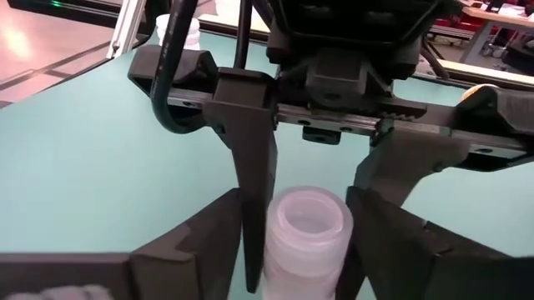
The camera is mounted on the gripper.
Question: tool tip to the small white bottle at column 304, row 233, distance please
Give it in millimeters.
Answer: 20

